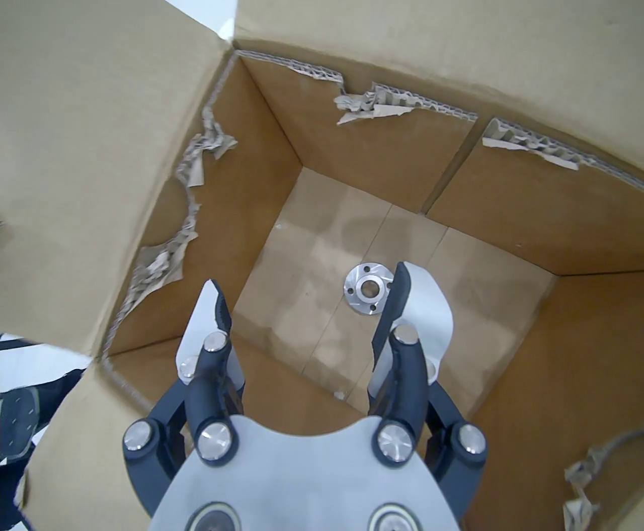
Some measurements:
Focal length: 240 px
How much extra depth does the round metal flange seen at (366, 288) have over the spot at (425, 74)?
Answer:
16.1 cm
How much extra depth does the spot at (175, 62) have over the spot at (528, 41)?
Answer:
4.1 cm
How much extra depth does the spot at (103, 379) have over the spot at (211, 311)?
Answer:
5.7 cm
